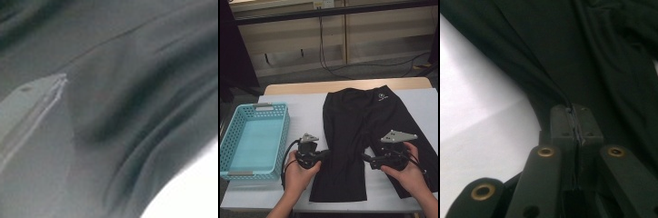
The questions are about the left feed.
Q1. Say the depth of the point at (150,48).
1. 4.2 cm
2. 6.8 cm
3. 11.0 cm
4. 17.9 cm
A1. 4

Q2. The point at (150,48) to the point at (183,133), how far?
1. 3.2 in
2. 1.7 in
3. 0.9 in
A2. 2

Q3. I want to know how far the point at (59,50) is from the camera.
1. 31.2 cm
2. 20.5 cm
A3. 2

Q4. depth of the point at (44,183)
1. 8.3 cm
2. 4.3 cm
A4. 1

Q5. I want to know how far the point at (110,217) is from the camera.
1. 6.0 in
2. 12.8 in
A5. 1

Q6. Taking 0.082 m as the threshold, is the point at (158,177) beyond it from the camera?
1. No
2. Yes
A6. 2

